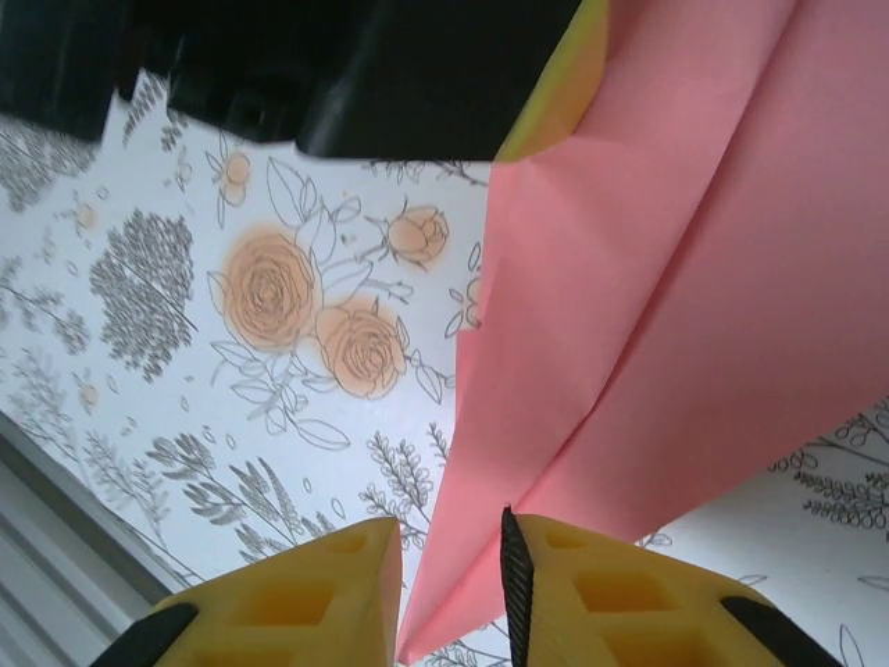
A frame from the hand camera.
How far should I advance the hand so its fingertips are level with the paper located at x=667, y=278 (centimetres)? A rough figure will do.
5 centimetres more.
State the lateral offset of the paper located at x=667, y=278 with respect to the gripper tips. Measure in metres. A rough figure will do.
0.05 metres to the right or so.
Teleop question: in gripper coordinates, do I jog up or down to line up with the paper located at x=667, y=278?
You'd move up.
